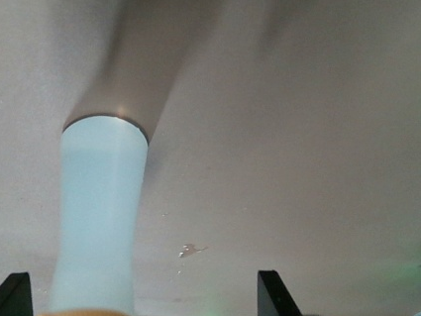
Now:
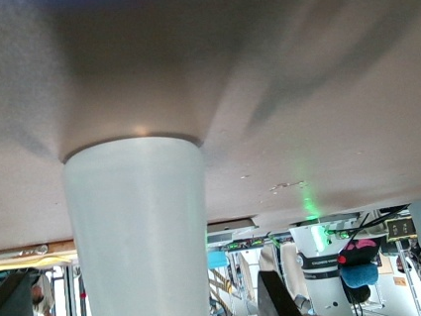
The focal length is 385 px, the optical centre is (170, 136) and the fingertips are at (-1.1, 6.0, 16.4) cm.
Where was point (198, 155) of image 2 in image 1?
[146, 149]
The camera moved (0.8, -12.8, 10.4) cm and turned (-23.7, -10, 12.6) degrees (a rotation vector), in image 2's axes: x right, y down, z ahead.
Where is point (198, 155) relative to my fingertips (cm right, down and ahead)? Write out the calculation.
In image 1: (146, 149)
Lens distortion: small
With the camera's turn undone = (146, 149) rotated by (23.7, 10, -12.6) degrees = (200, -19)
Shift in y = -19 - 155 = -174 px
Pixels from centre = -19 - 136 = -155 px
Depth = (focal length * move down - pixels from centre * move ahead) / shift = (385 * (-12.8) - (-155) * 10.4) / (-174) = (-4928 - (-1612)) / (-174) = -3316 / (-174) = 19.1 cm
Right of the camera = (x - centre x) * depth / focal length = (198 - 170) * 19.1 / 385 = 1.4 cm
Down from the camera = (y - centre y) * depth / focal length = (155 - 136) * 19.1 / 385 = 0.9 cm
From the fingertips = (right, down, depth) - fingertips = (1.4, 0.9, 19.1) - (-1.1, 6.0, 16.4) = (2.5, -5.1, 2.7) cm
Between the fingers? no
